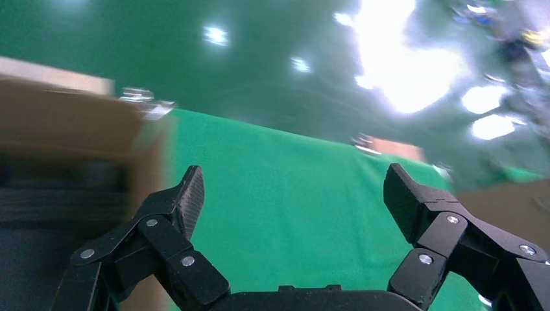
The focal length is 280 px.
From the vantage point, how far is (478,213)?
1.801 m

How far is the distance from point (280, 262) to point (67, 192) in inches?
15.23

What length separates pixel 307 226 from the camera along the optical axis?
62.6 centimetres

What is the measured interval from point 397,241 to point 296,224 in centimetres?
35.3

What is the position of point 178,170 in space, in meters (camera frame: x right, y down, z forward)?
(-0.175, 0.020, 0.505)

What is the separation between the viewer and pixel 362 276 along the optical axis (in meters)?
0.674

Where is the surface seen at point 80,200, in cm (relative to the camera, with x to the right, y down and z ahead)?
(-28.4, 6.0, 40.6)

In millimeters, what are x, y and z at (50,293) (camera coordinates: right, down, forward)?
(-294, 176, 365)

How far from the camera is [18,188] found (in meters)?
0.371

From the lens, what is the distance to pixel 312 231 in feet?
2.065

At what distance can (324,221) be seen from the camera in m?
0.656

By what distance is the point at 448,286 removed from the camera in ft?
2.818

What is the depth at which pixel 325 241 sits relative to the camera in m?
0.642

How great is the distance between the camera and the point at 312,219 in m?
0.639
